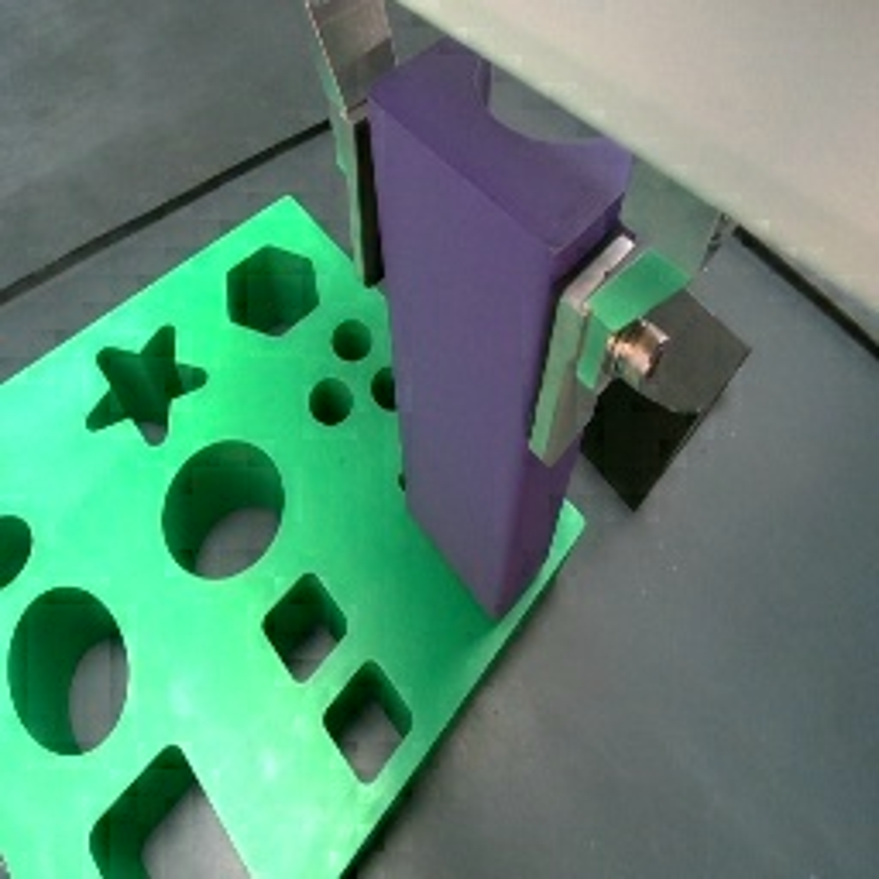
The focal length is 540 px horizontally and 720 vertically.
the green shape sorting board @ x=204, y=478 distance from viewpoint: 10.3 inches
